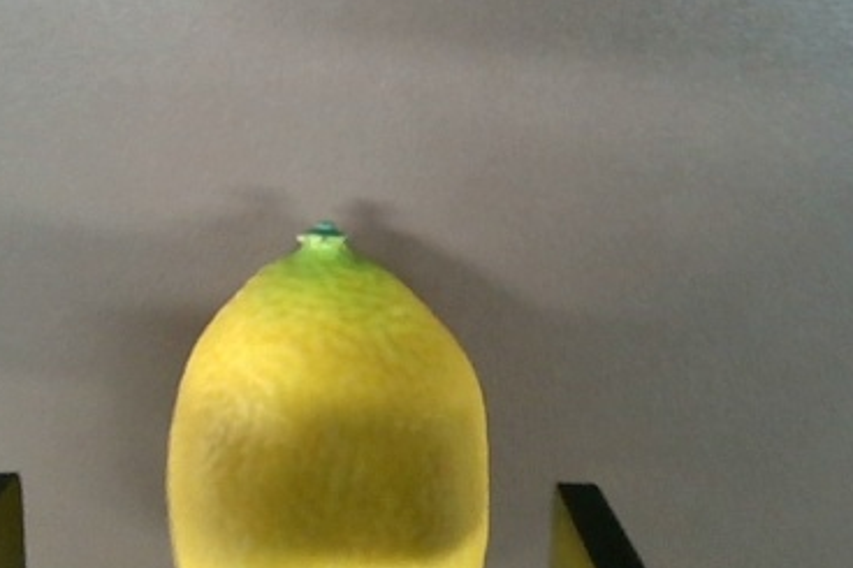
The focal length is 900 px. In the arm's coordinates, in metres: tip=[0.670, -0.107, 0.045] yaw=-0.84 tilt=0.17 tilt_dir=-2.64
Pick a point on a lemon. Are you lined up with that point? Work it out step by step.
Lemon: at (330, 425)
Going straight down, the gripper lands at: (289, 526)
Offset right in the image ≈ 0.009 m
Offset up in the image ≈ 0.025 m
Image right, in the arm's axes = (cos(yaw), sin(yaw)) = (cos(-0.84), sin(-0.84)) = (0.667, -0.745)
Image up, in the arm's axes = (-sin(yaw), cos(yaw)) = (0.745, 0.667)
Move = offset right × image right + offset up × image up = 0.009 × (0.667, -0.745) + 0.025 × (0.745, 0.667) = (0.025, 0.010) m
Goal = tip + move = (0.670, -0.107) + (0.025, 0.010) = (0.695, -0.097) m
Length of the move = √(0.025² + 0.010²) = 0.027 m
Lined up (within 0.02 m)? 0.027 ≥ 0.02, so no
